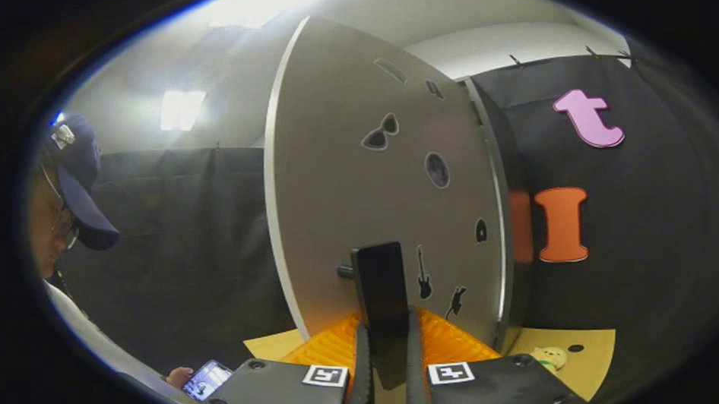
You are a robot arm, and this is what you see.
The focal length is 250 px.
How far back from the lens is the spot at pixel [514, 293]?
Approx. 35.5 cm

Estimate how far from the lens the handle located at [378, 288] is.
Approx. 10.8 cm

Which has the larger depth value, the spot at pixel [590, 232] or the spot at pixel [553, 281]?
The spot at pixel [553, 281]

Estimate the camera's range to the spot at pixel [505, 222].
Approx. 36.7 cm

Guess how far the spot at pixel [343, 356] is from the lens.
Approx. 8.3 cm

Between the spot at pixel [578, 102] and the handle located at [378, 288], how far is it?
Approx. 82.5 cm

